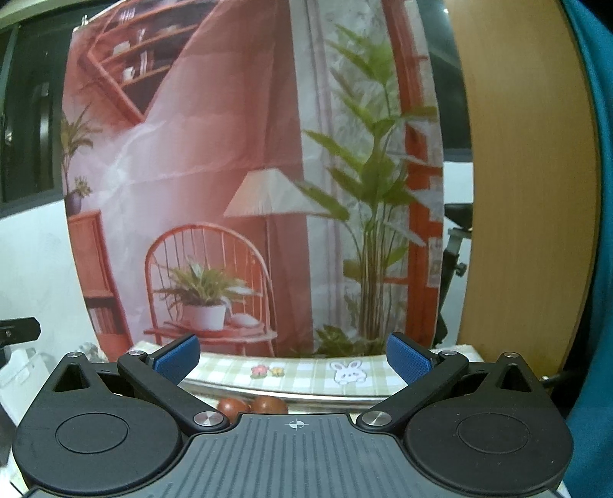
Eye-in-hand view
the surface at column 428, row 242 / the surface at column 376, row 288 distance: 20 centimeters.
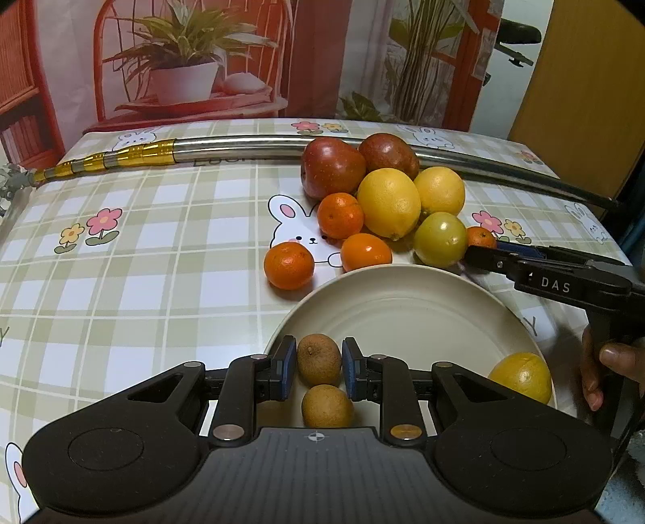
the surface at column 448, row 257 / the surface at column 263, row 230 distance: 15 centimeters.
